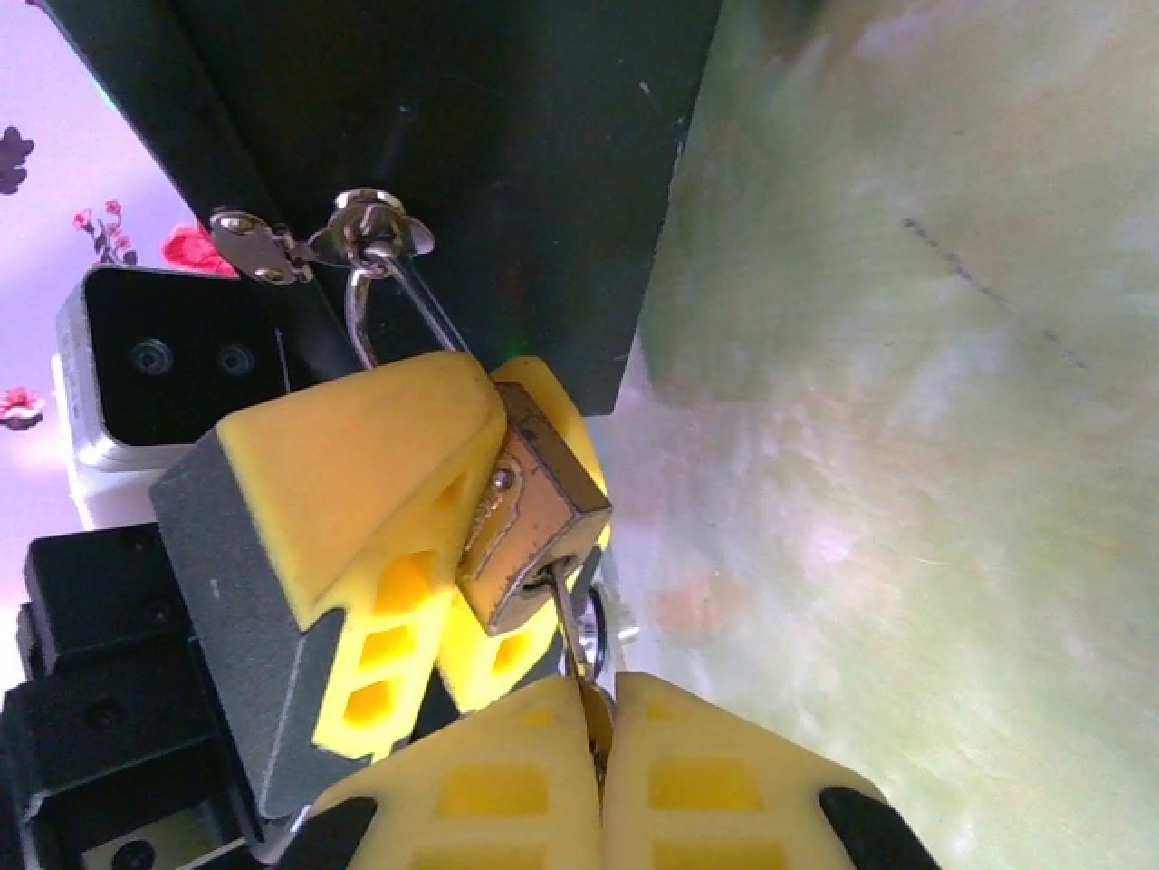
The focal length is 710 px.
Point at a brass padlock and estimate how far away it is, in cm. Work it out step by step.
Position in the image: (535, 508)
Edges: (478, 504), (601, 528)
Span in the image = √((601 − 478)² + (528 − 504)²) = 125 px
Actual span ≈ 1.8 cm
Depth = focal length × actual span / span in the image = 710 × 1.8 / 125 = 10.2 cm
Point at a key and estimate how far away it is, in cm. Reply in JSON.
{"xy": [594, 700], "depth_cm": 8.3}
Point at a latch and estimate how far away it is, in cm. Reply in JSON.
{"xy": [363, 225], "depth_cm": 11.9}
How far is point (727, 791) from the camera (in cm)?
7.1
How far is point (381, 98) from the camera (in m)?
0.103
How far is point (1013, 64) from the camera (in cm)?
8.8
